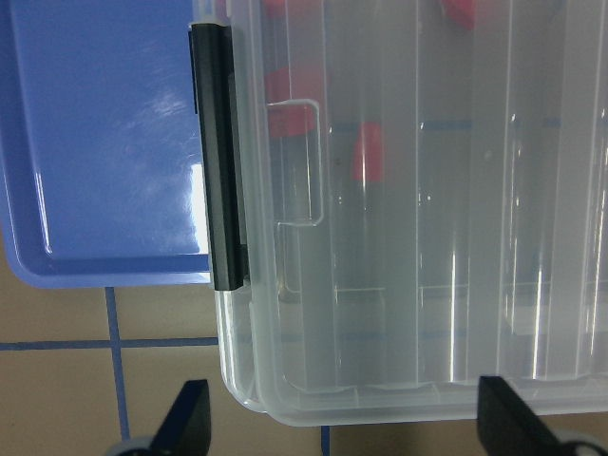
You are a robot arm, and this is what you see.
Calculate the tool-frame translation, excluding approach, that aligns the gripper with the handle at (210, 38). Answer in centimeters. left 7.4cm, then up 16.4cm
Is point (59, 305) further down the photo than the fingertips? no
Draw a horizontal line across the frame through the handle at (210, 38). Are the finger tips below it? yes
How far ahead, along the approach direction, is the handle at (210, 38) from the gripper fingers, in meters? 0.136m
